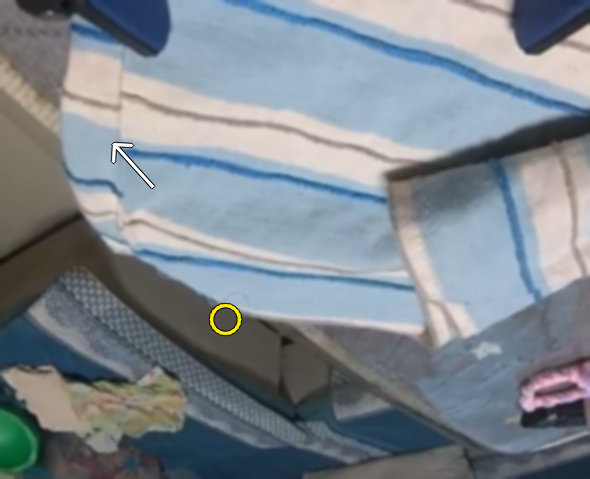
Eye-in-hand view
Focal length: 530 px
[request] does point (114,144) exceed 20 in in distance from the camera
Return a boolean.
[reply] False
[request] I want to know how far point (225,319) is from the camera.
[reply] 55.8 in
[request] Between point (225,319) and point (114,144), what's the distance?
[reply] 50.1 in
